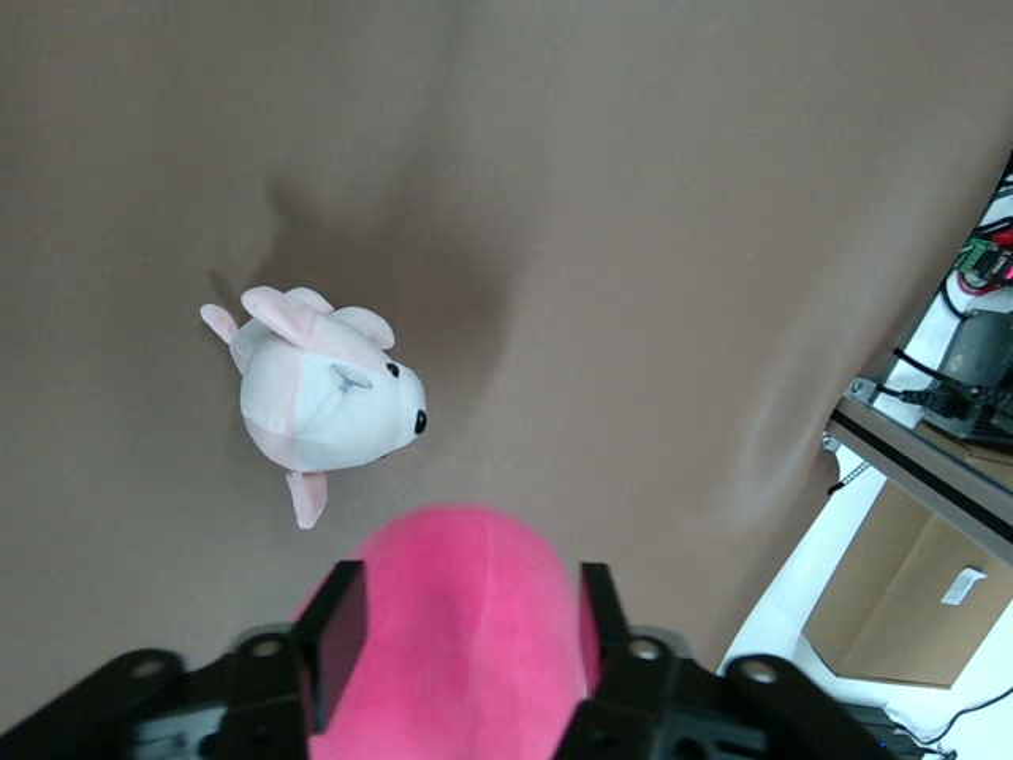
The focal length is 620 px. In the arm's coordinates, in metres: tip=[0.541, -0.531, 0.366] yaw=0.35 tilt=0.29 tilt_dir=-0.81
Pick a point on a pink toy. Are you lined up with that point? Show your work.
Pink toy: at (469, 672)
Where the gripper would land: (464, 531)
Gap right in the picture ≈ -0.001 m
Gap up in the picture ≈ -0.024 m
Picture right, in the arm's axes = (cos(yaw), sin(yaw)) = (cos(0.35), sin(0.35)) = (0.939, 0.343)
Picture up, in the arm's axes = (-sin(yaw), cos(yaw)) = (-0.343, 0.939)
Move = gap right * picture right + gap up * picture up = -0.001 * (0.939, 0.343) + (-0.024) * (-0.343, 0.939) = (0.007, -0.023) m
Target = tip + move = (0.541, -0.531) + (0.007, -0.023) = (0.548, -0.554) m
Distance to move = sqrt(0.007^2 + (-0.023)^2) = 0.024 m
Lined up (within 0.02 m)? 0.024 >= 0.02, so no
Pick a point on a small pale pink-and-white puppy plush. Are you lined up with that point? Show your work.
Small pale pink-and-white puppy plush: at (325, 399)
Where the gripper would land: (464, 531)
Gap right in the picture ≈ -0.070 m
Gap up in the picture ≈ -0.008 m (measured parallel to the ground, though from here the point appears above the landing spot)
Picture right, in the arm's axes = (cos(yaw), sin(yaw)) = (cos(0.35), sin(0.35)) = (0.939, 0.343)
Picture up, in the arm's axes = (-sin(yaw), cos(yaw)) = (-0.343, 0.939)
Move = gap right * picture right + gap up * picture up = -0.070 * (0.939, 0.343) + (-0.008) * (-0.343, 0.939) = (-0.063, -0.032) m
Target = tip + move = (0.541, -0.531) + (-0.063, -0.032) = (0.478, -0.563) m
Distance to move = sqrt((-0.063)^2 + (-0.032)^2) = 0.071 m
Lined up (within 0.02 m)? 0.071 >= 0.02, so no
